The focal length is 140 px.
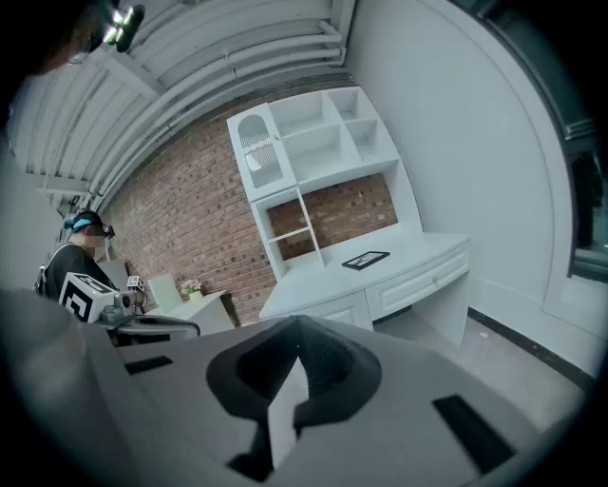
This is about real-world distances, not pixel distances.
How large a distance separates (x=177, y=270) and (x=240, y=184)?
1073 mm

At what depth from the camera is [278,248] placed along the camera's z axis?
3.401ft

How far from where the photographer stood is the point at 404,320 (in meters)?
1.008

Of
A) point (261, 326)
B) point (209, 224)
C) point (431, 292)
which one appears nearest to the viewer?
point (261, 326)

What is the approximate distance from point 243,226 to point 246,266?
1.099ft

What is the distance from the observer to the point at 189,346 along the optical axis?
5.2 centimetres

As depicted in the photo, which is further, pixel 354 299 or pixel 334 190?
pixel 334 190

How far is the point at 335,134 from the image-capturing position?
0.841 metres

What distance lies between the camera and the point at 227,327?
1.024 metres

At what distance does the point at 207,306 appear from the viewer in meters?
0.886

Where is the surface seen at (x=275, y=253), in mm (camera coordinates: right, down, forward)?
(-165, 43, 924)

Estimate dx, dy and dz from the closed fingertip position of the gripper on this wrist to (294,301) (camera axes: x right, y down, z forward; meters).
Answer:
(-0.021, 0.154, 0.422)

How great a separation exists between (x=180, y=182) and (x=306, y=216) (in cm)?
131.5

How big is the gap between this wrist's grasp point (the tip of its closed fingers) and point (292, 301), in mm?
455

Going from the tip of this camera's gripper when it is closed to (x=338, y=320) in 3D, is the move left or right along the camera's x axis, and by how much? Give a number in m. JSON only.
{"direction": "right", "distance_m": 0.144}

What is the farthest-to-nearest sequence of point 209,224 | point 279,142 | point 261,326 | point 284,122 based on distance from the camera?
1. point 209,224
2. point 284,122
3. point 279,142
4. point 261,326

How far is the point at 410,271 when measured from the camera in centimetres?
45.7

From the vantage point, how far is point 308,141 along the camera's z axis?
851 mm

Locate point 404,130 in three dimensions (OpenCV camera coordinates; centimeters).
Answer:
(62.5, -70.5, 61.4)

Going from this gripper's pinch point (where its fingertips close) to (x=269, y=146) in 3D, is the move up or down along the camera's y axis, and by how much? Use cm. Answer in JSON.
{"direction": "up", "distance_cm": 65.5}

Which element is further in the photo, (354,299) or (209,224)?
(209,224)

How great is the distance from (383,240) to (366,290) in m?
0.651

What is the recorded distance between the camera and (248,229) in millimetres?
1129

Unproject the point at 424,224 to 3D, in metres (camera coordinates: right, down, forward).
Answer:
(0.815, -0.146, 0.774)

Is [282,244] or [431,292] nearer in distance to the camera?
[431,292]

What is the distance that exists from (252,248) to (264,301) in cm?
47.6

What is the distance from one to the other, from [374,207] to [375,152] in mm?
437
